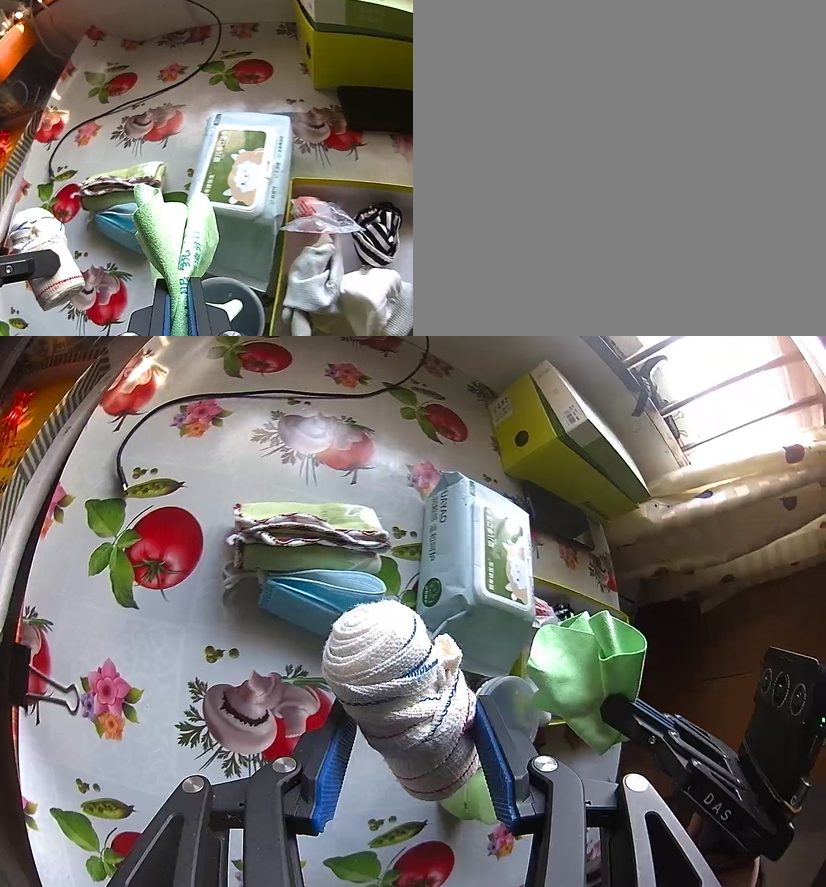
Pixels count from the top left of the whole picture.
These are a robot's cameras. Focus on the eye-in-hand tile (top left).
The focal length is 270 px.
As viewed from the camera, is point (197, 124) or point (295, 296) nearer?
point (295, 296)

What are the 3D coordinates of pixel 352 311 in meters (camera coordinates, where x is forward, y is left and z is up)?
(0.167, -0.121, -0.106)

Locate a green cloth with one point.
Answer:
(175,234)

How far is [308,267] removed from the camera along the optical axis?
189 mm

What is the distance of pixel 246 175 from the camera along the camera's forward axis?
0.748ft

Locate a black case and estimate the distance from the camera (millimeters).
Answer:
(392, 113), 289 millimeters

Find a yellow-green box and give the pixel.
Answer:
[379, 43]

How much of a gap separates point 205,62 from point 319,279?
39.0 centimetres

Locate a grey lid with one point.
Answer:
(232, 300)

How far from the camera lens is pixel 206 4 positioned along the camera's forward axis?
45.2 centimetres

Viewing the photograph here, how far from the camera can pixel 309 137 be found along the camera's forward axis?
31.1 cm

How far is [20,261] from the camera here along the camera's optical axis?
13.0 cm

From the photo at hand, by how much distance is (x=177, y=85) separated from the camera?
430 millimetres

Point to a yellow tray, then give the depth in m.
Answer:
(391, 190), 0.220 m

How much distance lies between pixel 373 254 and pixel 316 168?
121 millimetres

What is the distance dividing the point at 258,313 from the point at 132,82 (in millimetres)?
445

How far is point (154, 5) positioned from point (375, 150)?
0.465 meters

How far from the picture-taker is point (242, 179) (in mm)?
227

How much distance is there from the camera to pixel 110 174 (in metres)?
0.337

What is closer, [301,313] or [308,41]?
[301,313]

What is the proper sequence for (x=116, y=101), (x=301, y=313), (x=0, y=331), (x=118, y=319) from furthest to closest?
(x=116, y=101) → (x=0, y=331) → (x=118, y=319) → (x=301, y=313)

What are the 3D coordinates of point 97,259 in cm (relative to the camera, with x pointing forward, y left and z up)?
(29.9, 13.6, -11.1)
